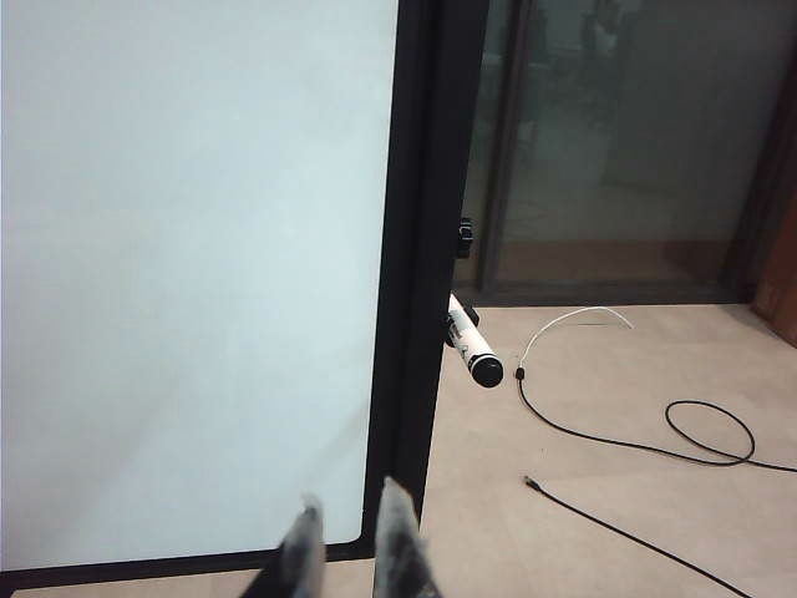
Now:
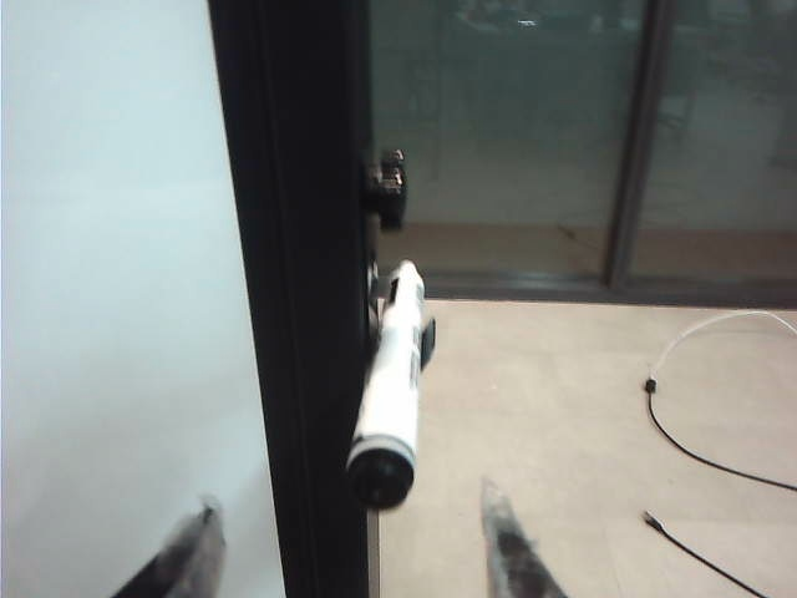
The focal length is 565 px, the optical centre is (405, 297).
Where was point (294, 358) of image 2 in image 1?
[407, 329]
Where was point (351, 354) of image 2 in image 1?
[439, 325]
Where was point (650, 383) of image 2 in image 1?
[519, 371]
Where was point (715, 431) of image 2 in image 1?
[572, 406]
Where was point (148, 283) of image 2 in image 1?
[320, 291]
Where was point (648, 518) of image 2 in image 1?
[528, 481]
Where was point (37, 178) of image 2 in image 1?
[269, 233]
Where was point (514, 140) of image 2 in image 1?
hidden
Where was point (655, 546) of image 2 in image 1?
[536, 502]
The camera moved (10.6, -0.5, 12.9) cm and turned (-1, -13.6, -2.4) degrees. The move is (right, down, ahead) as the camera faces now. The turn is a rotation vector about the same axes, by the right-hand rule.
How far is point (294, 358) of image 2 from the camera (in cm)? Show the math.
In image 1: (407, 329)
Lens distortion: small
Corrected for the turn = (407, 329) rotated by (1, 13.6, 2.4) degrees = (543, 323)
Disparity in x = 543 - 294 = 249 px
Pixels from centre = 543 - 405 = 138 px
Depth = (focal length * move right - pixels from centre * move ahead) / disparity = (565 * 10.6 - 138 * 12.9) / 249 = (5989 - 1780.2) / 249 = 4208.8 / 249 = 16.9 cm
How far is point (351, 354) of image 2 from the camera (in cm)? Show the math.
In image 1: (439, 325)
Lens distortion: small
Corrected for the turn = (439, 325) rotated by (1, 13.6, 2.4) degrees = (577, 320)
Disparity in x = 577 - 351 = 226 px
Pixels from centre = 577 - 405 = 172 px
Depth = (focal length * move right - pixels from centre * move ahead) / disparity = (565 * 10.6 - 172 * 12.9) / 226 = (5989 - 2218.8) / 226 = 3770.2 / 226 = 16.7 cm
